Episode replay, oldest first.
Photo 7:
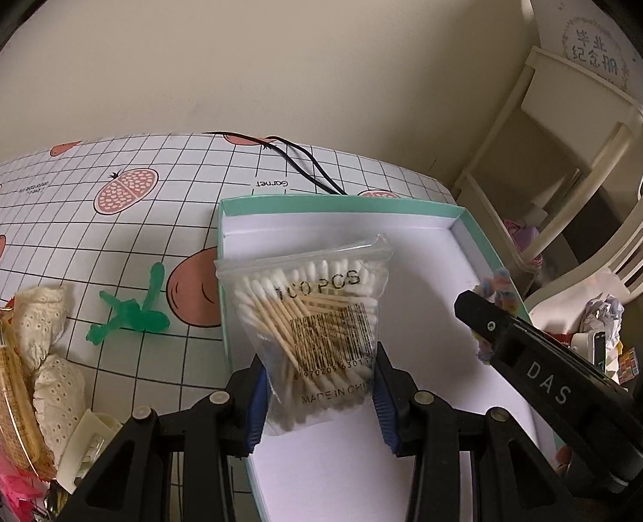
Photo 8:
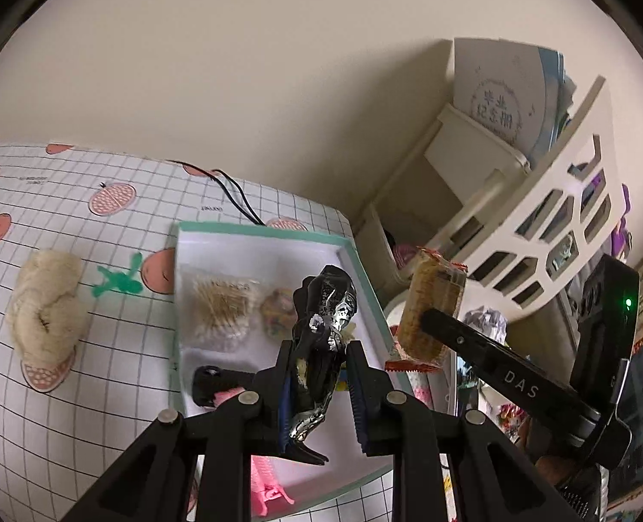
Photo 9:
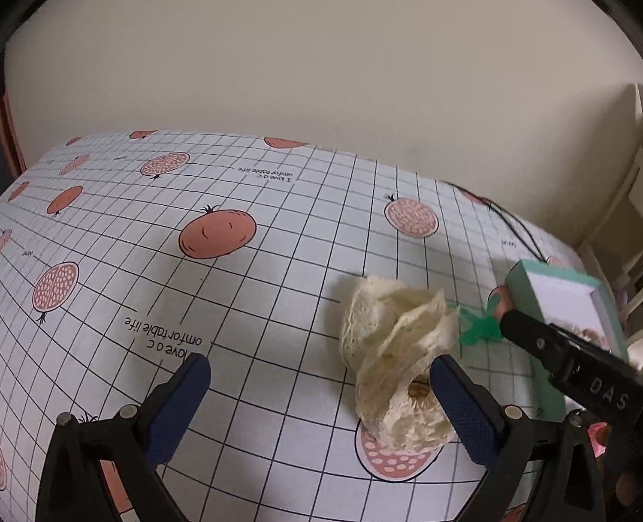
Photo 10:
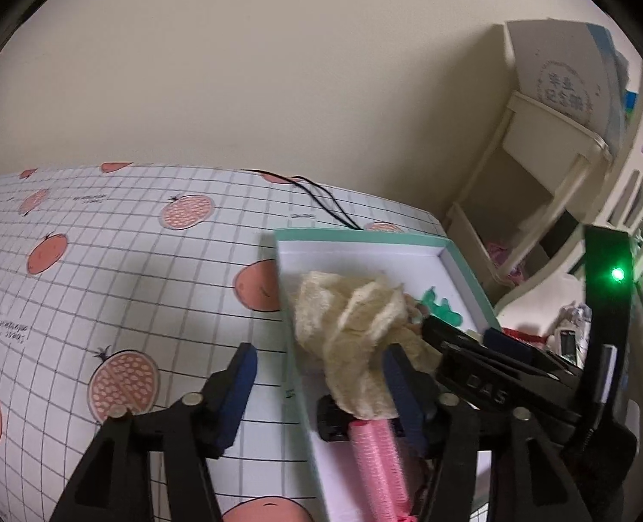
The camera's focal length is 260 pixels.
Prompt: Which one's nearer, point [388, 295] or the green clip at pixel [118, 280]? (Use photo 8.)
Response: The green clip at pixel [118, 280]

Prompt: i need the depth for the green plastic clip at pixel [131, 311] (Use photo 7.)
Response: 5 inches

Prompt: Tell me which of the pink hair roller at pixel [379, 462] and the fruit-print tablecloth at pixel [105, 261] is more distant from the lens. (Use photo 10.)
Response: The fruit-print tablecloth

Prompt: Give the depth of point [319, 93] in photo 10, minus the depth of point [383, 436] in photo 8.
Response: 12 inches

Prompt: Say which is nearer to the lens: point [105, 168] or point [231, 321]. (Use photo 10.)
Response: Point [231, 321]

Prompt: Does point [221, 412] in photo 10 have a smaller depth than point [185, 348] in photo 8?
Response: Yes

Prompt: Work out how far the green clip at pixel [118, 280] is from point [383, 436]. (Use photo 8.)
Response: 10 inches

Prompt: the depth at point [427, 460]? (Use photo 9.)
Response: 5 inches

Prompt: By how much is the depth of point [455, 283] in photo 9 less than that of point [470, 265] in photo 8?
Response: 2 inches

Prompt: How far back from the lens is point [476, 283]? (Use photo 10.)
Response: 11 inches

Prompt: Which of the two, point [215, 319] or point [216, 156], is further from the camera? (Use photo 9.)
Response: Point [216, 156]

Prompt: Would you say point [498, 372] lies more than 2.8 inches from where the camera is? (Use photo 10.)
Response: Yes

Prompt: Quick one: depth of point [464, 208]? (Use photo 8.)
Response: 13 inches

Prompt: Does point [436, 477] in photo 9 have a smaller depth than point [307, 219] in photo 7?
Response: Yes

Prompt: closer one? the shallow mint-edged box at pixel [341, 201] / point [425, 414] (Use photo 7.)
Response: Point [425, 414]

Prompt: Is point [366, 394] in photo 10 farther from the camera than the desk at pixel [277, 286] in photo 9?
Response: No

